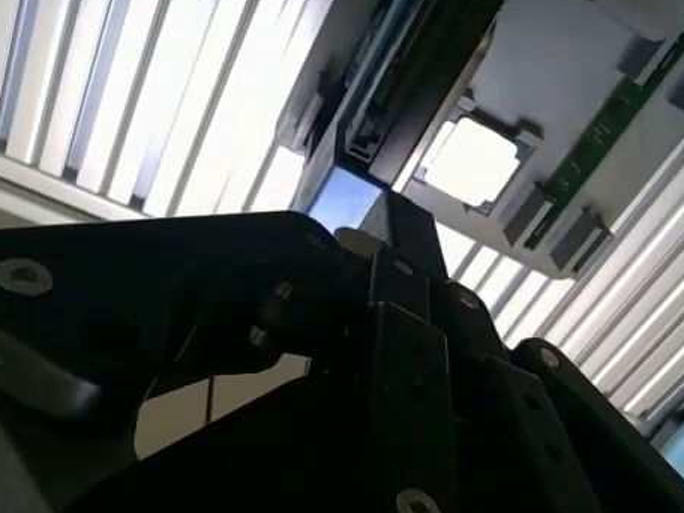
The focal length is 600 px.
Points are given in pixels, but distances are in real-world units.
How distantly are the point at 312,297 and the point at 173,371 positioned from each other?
0.027m

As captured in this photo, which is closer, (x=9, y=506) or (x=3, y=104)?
(x=9, y=506)

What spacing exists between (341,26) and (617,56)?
0.145 m

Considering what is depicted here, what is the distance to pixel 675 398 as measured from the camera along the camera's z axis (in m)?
0.431

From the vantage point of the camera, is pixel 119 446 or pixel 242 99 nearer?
pixel 119 446

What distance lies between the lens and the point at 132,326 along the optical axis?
0.247ft

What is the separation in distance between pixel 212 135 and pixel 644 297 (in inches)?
11.64

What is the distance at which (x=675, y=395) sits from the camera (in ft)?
1.407

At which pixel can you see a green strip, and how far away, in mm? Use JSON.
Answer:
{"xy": [617, 119], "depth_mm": 299}

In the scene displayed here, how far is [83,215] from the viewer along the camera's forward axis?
0.369 m

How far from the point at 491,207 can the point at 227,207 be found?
15.6 cm

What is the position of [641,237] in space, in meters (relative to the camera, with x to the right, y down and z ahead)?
(0.189, -0.012, 0.362)

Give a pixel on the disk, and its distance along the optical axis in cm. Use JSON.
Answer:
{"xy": [422, 51], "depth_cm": 16.4}

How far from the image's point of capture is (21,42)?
12.45 inches

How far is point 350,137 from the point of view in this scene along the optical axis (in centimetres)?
17.9

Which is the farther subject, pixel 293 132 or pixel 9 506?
pixel 293 132

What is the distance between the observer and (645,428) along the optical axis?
44.5cm

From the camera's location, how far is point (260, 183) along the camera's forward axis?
0.352 meters

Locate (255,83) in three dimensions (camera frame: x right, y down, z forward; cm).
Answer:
(-4.6, -9.4, 32.2)
